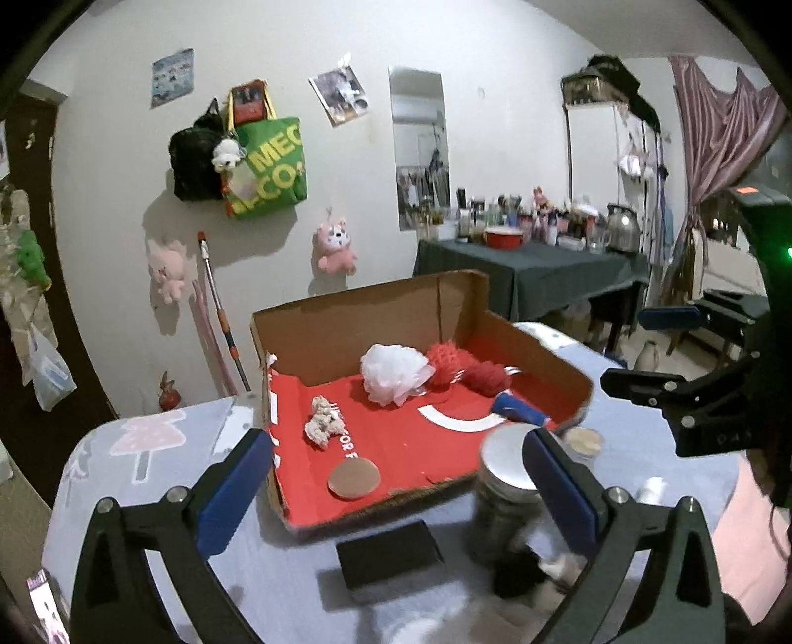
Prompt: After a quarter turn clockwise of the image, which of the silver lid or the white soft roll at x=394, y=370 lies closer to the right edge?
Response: the white soft roll

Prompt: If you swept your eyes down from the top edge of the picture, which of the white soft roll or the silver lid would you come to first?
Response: the white soft roll

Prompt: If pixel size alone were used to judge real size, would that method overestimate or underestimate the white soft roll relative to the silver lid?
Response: underestimate

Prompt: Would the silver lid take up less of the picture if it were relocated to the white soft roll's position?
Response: yes

